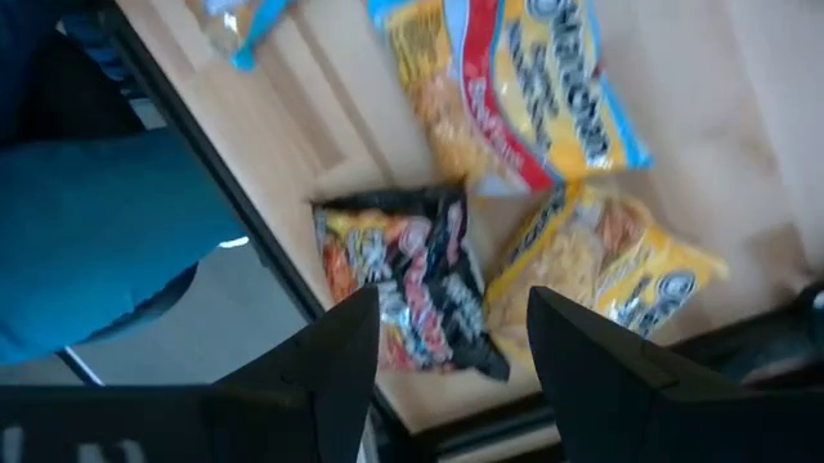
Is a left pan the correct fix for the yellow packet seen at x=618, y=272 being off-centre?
No
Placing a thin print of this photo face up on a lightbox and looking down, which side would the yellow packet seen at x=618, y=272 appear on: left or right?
Right
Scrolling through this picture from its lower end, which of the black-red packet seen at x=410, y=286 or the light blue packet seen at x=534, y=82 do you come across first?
The black-red packet
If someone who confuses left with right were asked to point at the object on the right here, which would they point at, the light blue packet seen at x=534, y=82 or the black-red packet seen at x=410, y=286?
The black-red packet
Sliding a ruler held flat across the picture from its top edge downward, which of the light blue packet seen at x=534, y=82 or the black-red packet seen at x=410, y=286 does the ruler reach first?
The light blue packet
